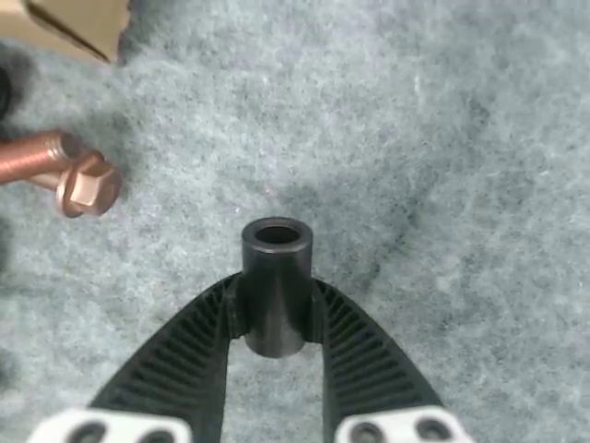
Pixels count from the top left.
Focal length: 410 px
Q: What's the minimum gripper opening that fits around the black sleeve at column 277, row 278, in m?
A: ~0.018 m
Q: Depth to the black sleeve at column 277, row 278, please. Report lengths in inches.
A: ~4.2 in
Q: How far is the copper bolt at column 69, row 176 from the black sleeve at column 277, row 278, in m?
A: ~0.062 m
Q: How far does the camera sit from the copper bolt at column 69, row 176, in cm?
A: ~11.1 cm
